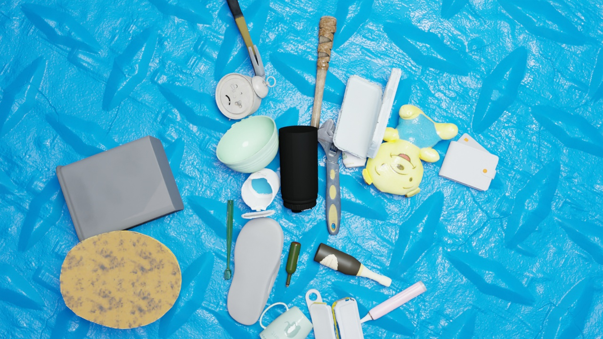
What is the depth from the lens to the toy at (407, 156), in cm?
99.3
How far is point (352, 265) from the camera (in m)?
0.980
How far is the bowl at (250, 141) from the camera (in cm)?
98.7
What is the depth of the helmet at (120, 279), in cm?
97.0
